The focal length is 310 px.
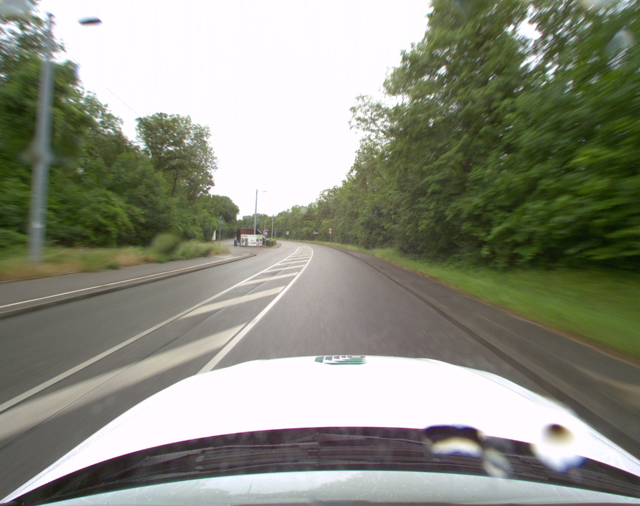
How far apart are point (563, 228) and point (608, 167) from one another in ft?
5.86

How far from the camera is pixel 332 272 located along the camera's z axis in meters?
14.4

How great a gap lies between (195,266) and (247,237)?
34.1 metres

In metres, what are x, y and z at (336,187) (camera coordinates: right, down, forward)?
(4.22, -16.25, 76.85)

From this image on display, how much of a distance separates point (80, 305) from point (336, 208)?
70.2 metres

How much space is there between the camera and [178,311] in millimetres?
6978

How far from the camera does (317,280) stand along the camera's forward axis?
1184 centimetres

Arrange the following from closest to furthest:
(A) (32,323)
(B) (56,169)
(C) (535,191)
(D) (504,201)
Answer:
(A) (32,323), (C) (535,191), (D) (504,201), (B) (56,169)

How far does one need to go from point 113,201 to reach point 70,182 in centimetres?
236

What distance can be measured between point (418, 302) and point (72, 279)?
11.3 meters

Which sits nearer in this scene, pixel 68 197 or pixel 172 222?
pixel 68 197

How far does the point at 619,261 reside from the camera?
7.69 metres

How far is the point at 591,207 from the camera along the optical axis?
23.5ft

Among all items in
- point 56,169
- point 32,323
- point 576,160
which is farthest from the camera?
point 56,169

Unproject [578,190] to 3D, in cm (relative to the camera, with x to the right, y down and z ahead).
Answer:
(624, -147, 707)

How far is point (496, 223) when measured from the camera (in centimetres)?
1116

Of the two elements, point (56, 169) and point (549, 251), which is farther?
point (56, 169)

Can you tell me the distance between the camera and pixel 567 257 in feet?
29.3

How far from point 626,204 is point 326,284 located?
8.23 m

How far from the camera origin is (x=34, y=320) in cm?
640

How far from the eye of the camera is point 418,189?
16.1 meters

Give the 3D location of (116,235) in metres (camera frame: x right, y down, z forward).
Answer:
(-12.16, -1.05, 19.32)

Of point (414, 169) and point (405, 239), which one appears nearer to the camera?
point (414, 169)
